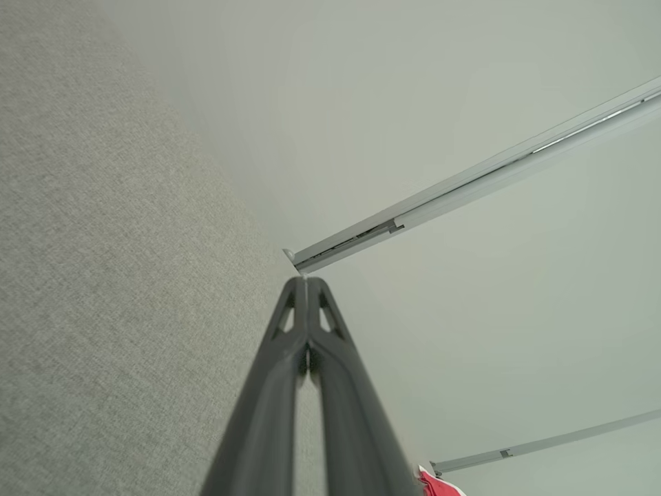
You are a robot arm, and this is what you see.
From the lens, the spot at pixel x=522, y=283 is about 85cm away.
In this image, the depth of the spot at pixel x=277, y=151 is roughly 73cm.
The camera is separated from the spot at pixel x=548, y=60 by 63cm.
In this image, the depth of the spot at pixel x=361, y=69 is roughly 65cm.
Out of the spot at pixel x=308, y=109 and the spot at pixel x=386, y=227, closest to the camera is the spot at pixel x=308, y=109.
